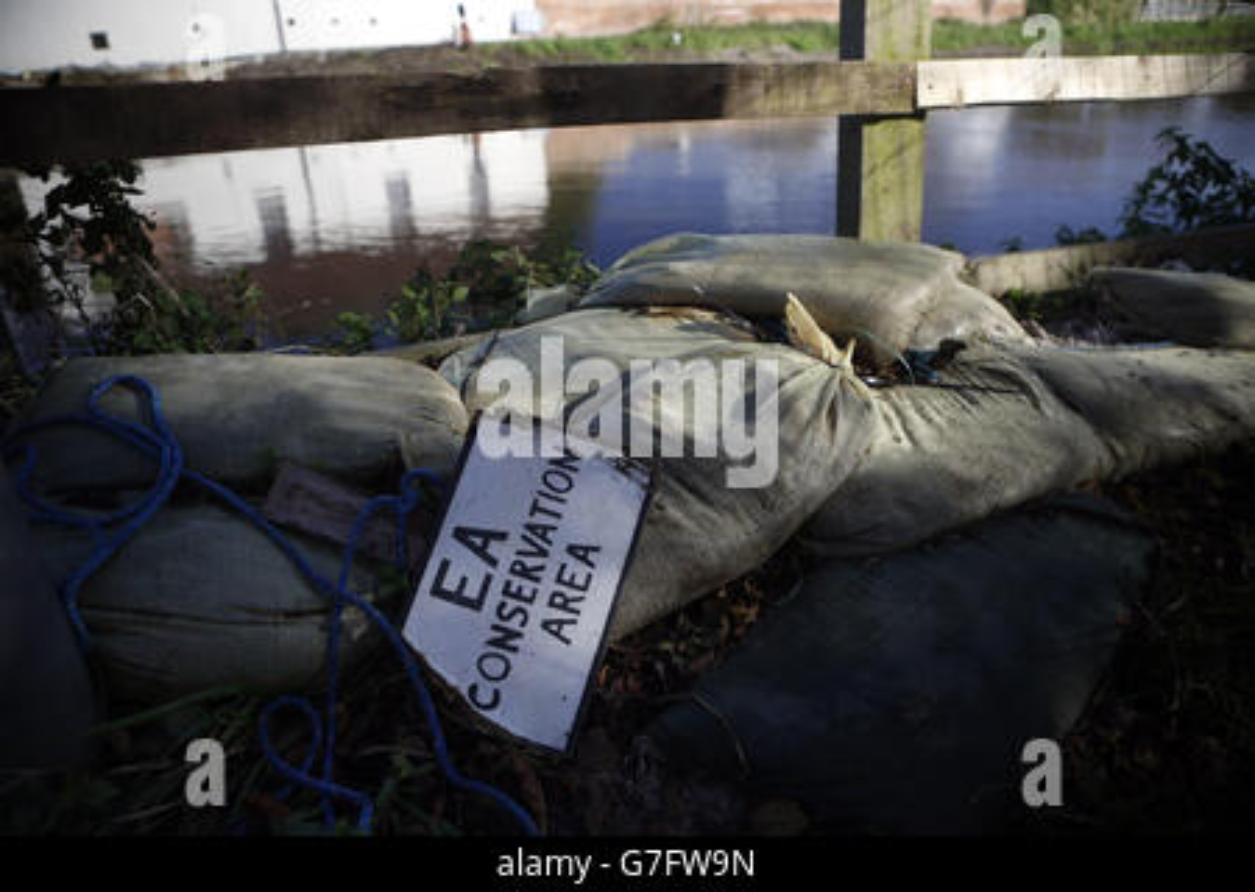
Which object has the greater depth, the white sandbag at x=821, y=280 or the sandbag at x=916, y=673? the white sandbag
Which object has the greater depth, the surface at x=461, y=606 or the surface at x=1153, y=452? the surface at x=1153, y=452
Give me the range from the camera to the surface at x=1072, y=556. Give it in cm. 114.1cm
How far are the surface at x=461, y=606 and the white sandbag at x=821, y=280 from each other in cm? 80.2cm
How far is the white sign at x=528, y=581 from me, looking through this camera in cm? 102.7cm
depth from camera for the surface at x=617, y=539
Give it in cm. 106.2cm
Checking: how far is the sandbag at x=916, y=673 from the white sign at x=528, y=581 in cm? 43.2cm
